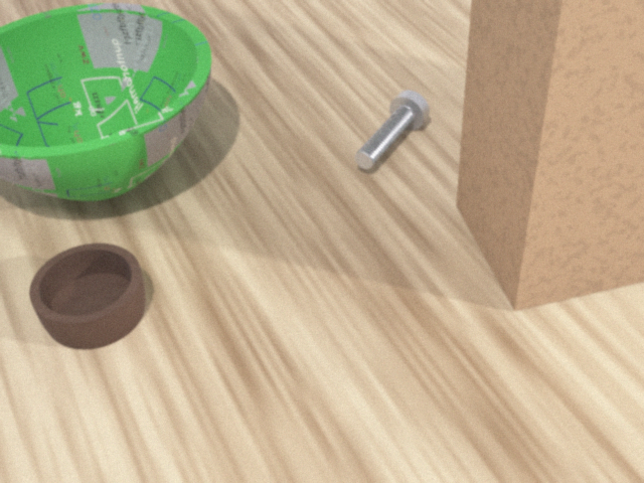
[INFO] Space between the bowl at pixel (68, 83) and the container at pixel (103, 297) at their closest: 20 millimeters
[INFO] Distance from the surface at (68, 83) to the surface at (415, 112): 138 millimeters
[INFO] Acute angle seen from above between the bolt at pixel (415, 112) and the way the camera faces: 35 deg
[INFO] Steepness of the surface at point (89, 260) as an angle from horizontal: 88 deg
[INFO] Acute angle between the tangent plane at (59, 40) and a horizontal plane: 69 deg
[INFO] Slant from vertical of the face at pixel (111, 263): 3 deg
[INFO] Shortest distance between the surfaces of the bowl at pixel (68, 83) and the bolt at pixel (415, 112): 58 millimeters
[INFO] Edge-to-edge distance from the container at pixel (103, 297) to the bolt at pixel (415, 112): 91 millimeters
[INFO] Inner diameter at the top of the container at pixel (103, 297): 29 millimeters
